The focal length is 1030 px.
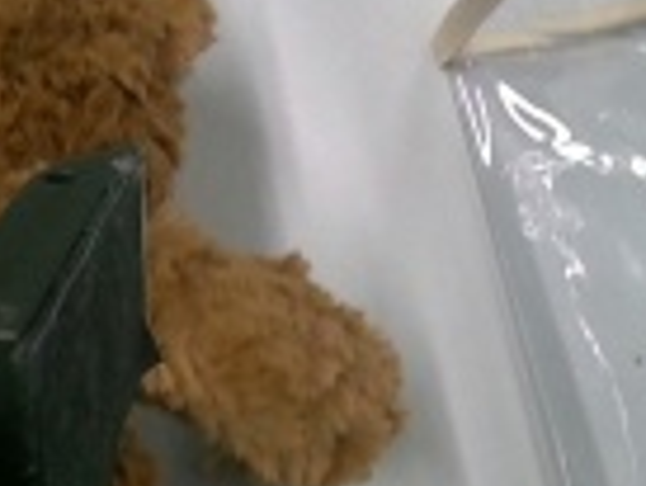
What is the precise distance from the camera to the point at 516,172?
331 mm

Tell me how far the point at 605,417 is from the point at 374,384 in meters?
0.089

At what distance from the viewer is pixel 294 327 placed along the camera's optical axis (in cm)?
22.9

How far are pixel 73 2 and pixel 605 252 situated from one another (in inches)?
6.90

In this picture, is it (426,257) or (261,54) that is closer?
(426,257)

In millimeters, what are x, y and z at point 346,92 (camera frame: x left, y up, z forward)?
(-8, 52, 346)

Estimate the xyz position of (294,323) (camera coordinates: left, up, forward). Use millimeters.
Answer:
(6, -17, 230)

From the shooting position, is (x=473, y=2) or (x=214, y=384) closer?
(x=214, y=384)

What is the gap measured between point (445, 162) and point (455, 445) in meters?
0.091

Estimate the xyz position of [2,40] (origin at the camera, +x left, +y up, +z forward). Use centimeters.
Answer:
(7.4, 4.7, 23.1)

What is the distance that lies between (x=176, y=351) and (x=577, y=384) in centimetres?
13.5

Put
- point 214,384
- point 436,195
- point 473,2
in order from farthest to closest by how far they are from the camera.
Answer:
point 436,195, point 473,2, point 214,384

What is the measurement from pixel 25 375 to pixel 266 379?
0.155m

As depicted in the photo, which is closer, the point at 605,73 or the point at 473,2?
the point at 473,2

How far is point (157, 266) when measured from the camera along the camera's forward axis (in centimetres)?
21.8

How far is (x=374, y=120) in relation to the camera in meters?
0.342

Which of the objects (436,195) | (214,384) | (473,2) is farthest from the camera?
(436,195)

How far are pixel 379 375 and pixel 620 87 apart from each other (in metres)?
0.151

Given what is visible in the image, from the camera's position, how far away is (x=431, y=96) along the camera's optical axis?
0.344 meters

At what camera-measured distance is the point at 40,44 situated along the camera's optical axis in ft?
0.783

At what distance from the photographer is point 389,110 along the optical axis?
13.48 inches

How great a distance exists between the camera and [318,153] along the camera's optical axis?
1.108 ft

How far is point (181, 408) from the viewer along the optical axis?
22.7 centimetres
